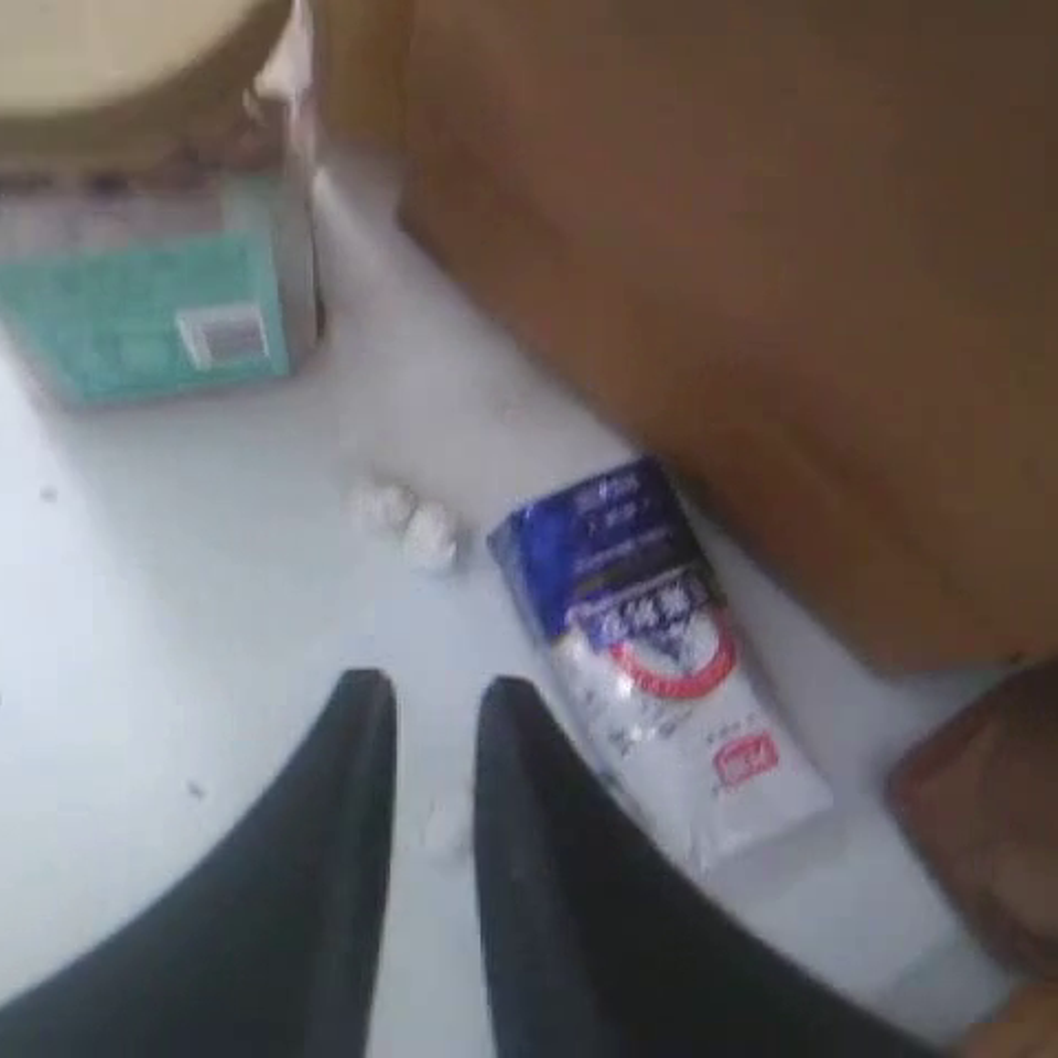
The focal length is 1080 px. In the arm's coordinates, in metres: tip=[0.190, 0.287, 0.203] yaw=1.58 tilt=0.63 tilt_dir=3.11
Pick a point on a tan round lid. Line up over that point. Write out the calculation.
Tan round lid: at (60, 78)
Where the gripper would land: (404, 777)
Error right in the image ≈ -0.062 m
Error up in the image ≈ 0.108 m
Image right, in the arm's axes = (cos(yaw), sin(yaw)) = (cos(1.58), sin(1.58)) = (-0.009, 1.000)
Image up, in the arm's axes = (-sin(yaw), cos(yaw)) = (-1.000, -0.009)
Move = error right · image right + error up · image up = -0.062 · (-0.009, 1.000) + 0.108 · (-1.000, -0.009) = (-0.107, -0.063) m
Target = tip + move = (0.190, 0.287) + (-0.107, -0.063) = (0.083, 0.224) m
Length of the move = √((-0.107)² + (-0.063)²) = 0.124 m
Lined up before the move (within 0.02 m)? 0.124 ≥ 0.02, so no
